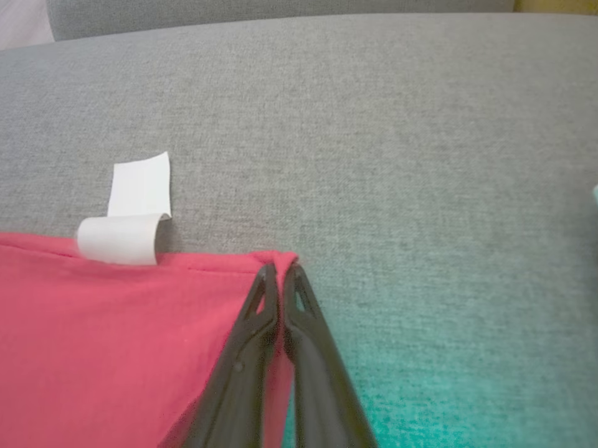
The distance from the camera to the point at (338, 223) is 11.8 centimeters.
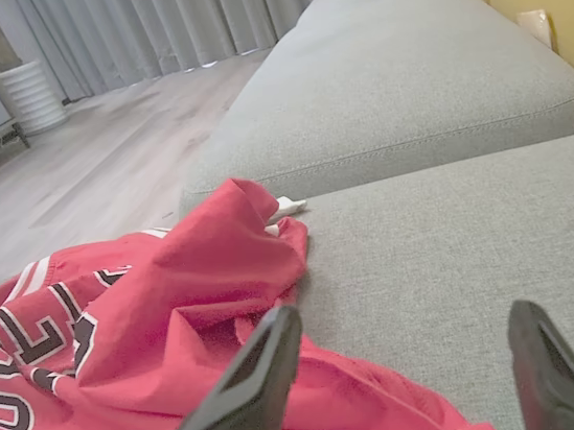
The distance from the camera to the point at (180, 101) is 303.0 centimeters.
